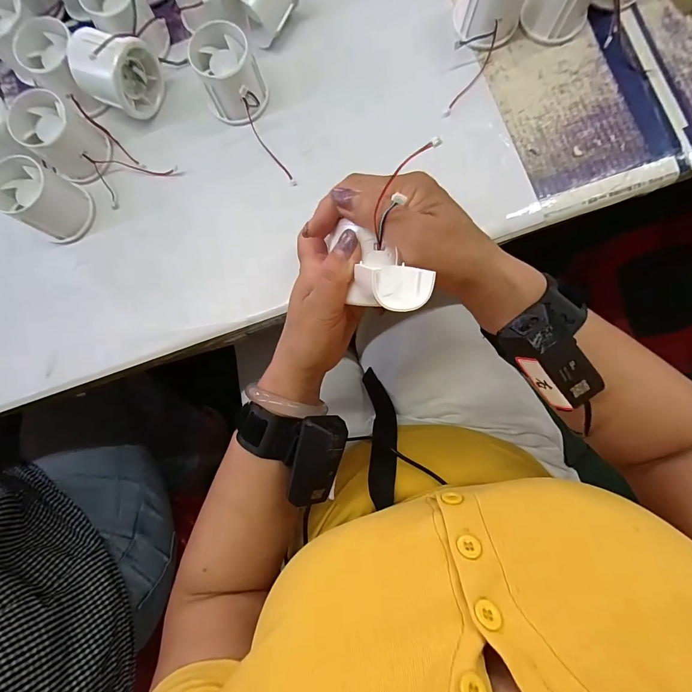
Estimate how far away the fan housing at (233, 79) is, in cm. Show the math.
Edge pixels: (203, 25), (248, 123)
Physical size ≈ 9.6 cm
Size in the image = √((248 - 203)² + (123 - 25)²) = 108 px
Focal length ≈ 360 px
Distance = focal length × physical size / size in the image = 360 × 9.6 / 108 = 32.0 cm
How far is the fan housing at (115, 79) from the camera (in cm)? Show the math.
Edge pixels: (67, 44), (164, 94)
Physical size ≈ 9.6 cm
Size in the image = √((164 - 67)² + (94 - 44)²) = 109 px
Distance = focal length × physical size / size in the image = 360 × 9.6 / 109 = 31.7 cm
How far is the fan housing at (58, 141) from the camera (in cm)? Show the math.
Edge pixels: (17, 96), (103, 160)
Physical size ≈ 9.6 cm
Size in the image = √((103 - 17)² + (160 - 96)²) = 107 px
Distance = focal length × physical size / size in the image = 360 × 9.6 / 107 = 32.3 cm
